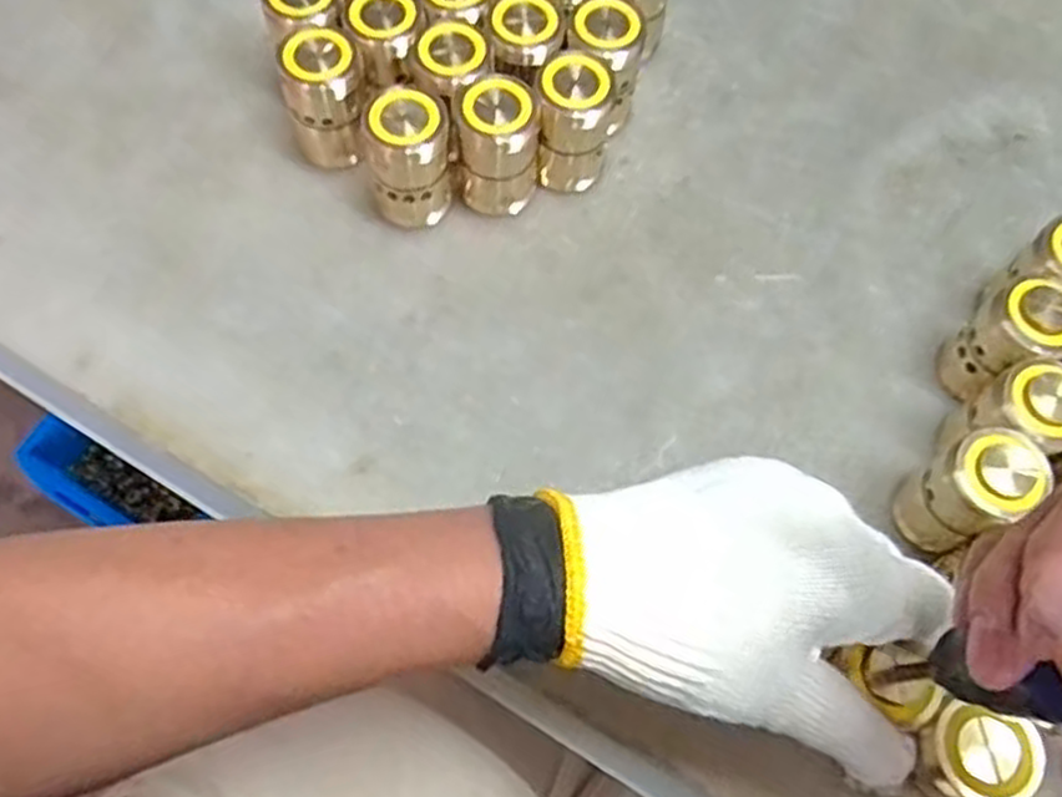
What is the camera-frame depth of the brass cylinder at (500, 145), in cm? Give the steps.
Edge pixels: (490, 74), (504, 216)
Physical span across the line of sight ≈ 6.9 cm
Apparent span = √((504 - 490)² + (216 - 74)²) = 143 px
Focal length ≈ 880 px
Distance = focal length · physical span / apparent span = 880 · 6.9 / 143 = 42.5 cm
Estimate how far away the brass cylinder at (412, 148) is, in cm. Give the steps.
Edge pixels: (402, 85), (407, 228)
Physical span across the line of sight ≈ 6.8 cm
Apparent span = √((407 - 402)² + (228 - 85)²) = 143 px
Distance = focal length · physical span / apparent span = 880 · 6.8 / 143 = 41.8 cm
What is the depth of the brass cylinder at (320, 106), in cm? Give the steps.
Edge pixels: (314, 26), (330, 169)
Physical span across the line of sight ≈ 7.0 cm
Apparent span = √((330 - 314)² + (169 - 26)²) = 144 px
Distance = focal length · physical span / apparent span = 880 · 7.0 / 144 = 42.8 cm
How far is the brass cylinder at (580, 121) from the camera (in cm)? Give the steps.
Edge pixels: (575, 49), (575, 193)
Physical span across the line of sight ≈ 7.0 cm
Apparent span = 193 - 49 = 144 px
Distance = focal length · physical span / apparent span = 880 · 7.0 / 144 = 42.8 cm
